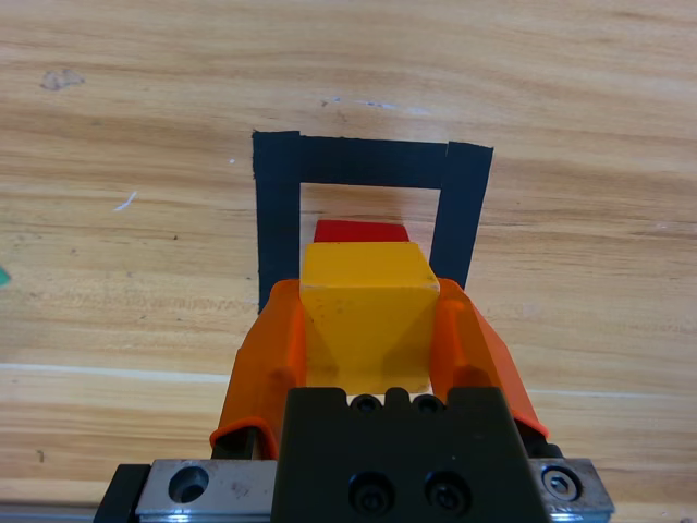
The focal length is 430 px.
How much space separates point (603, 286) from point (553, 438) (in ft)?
0.341

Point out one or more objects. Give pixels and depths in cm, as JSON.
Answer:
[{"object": "tape square", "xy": [277, 218], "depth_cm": 19.5}, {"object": "yellow cube", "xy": [368, 294], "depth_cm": 12.5}, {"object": "red cube", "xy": [361, 231], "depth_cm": 19.2}]

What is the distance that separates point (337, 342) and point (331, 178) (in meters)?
0.083

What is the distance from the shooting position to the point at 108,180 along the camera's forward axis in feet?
0.615

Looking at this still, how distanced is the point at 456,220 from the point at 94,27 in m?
0.167

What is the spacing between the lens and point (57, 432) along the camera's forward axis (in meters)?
0.252

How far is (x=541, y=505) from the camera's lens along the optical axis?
62 mm

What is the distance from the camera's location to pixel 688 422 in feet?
0.822

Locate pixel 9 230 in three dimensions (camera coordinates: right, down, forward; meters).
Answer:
(-0.159, -0.019, 0.197)

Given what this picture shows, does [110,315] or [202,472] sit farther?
[110,315]

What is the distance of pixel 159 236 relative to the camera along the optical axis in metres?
0.199

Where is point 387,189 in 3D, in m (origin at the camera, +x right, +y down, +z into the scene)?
(0.017, -0.036, 0.190)

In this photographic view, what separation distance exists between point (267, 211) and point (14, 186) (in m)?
0.113

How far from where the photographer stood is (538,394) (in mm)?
241

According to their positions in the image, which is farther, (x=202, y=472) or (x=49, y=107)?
(x=49, y=107)

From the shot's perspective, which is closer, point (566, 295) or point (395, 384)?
point (395, 384)

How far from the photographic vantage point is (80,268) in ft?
0.676

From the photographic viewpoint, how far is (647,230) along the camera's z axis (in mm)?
198
